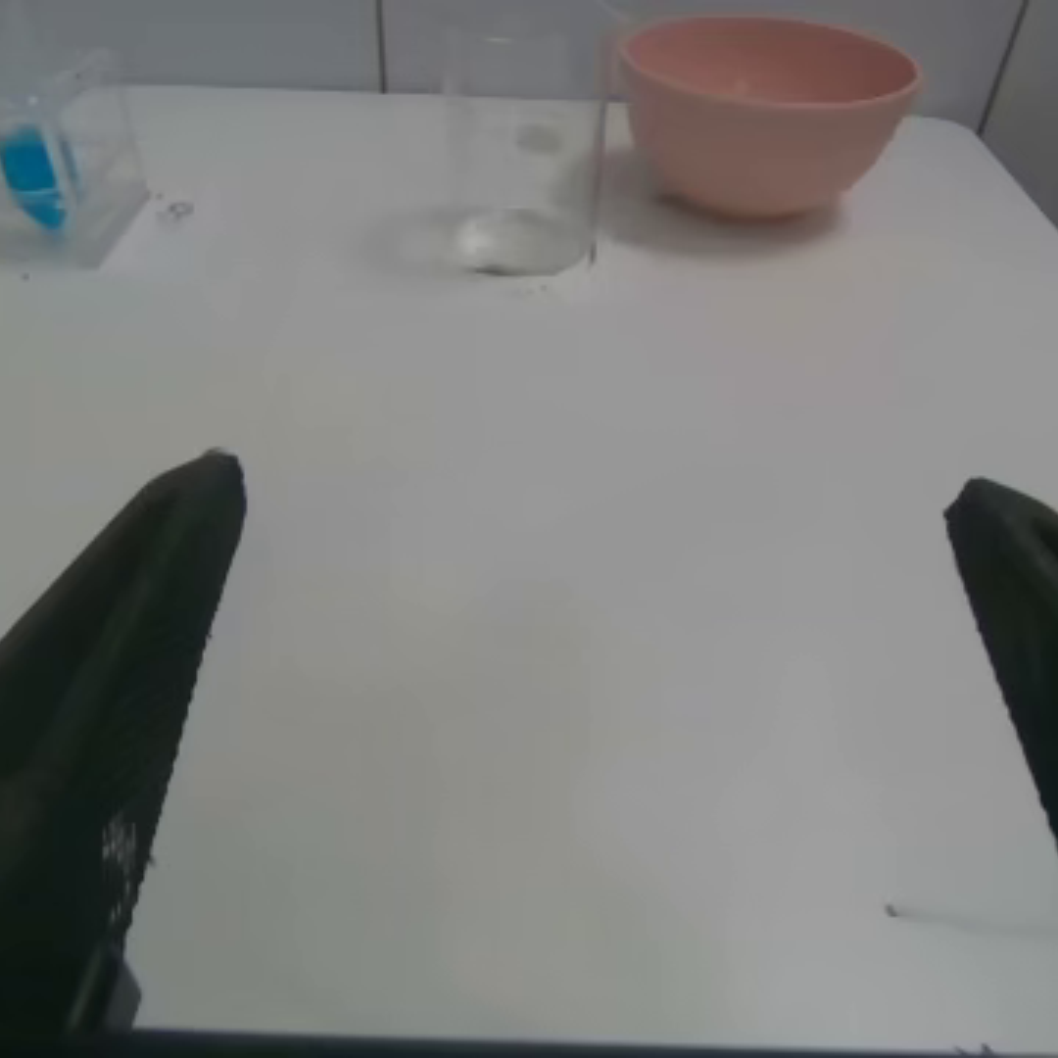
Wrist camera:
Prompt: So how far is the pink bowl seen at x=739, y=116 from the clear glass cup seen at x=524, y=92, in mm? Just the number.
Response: 98

